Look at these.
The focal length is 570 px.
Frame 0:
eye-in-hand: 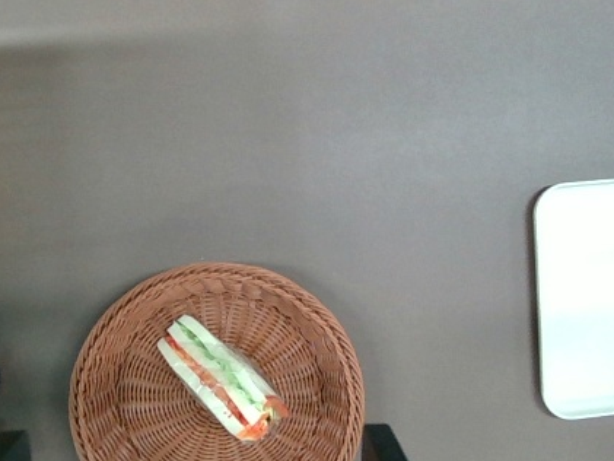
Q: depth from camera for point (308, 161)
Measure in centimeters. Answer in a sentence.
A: It's about 60.8 centimetres away.
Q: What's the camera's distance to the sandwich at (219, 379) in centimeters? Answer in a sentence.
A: It's about 51.6 centimetres away.
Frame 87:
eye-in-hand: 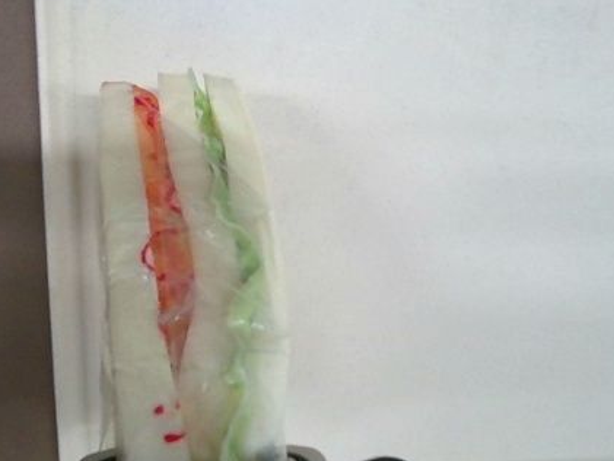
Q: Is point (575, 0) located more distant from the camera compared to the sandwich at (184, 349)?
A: Yep.
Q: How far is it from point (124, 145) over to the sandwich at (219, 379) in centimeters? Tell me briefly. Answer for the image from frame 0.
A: Somewhere around 26.4 centimetres.
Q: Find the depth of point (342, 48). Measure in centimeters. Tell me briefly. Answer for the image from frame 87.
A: Roughly 24.3 centimetres from the viewpoint.
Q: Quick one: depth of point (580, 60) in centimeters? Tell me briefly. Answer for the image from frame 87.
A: Maybe 26.4 centimetres.
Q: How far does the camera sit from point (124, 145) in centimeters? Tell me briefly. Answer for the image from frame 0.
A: 58.9 centimetres from the camera.
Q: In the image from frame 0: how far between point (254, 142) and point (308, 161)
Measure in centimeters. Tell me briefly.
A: Estimated: 6.1 centimetres.
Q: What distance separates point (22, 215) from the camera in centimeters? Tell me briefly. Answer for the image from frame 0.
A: 58.2 centimetres.
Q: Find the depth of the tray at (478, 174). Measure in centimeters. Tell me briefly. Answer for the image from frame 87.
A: Depth: 26.7 centimetres.
